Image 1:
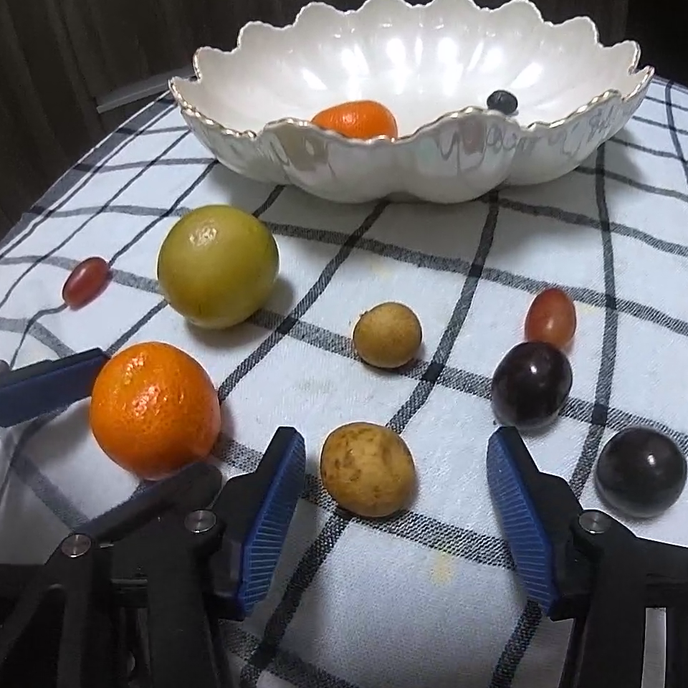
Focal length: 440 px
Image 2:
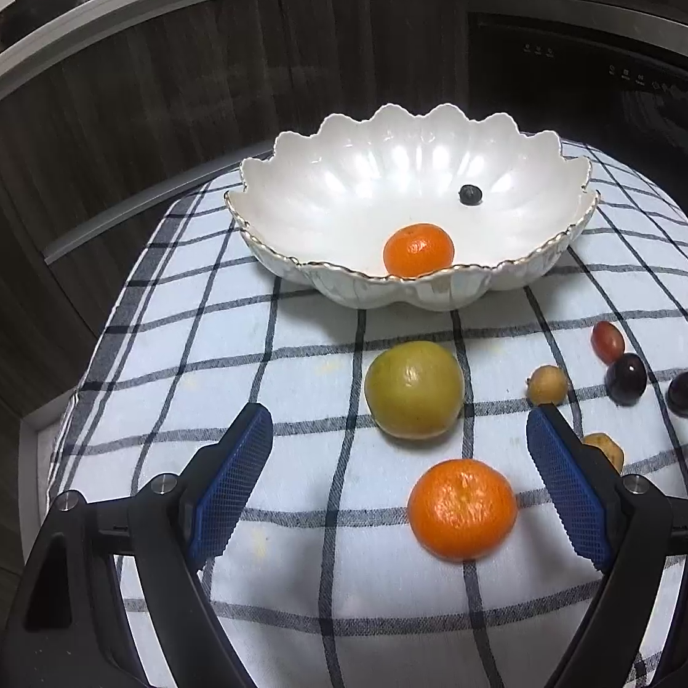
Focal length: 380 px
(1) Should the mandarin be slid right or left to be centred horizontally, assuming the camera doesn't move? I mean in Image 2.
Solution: left
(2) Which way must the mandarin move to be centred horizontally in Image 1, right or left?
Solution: right
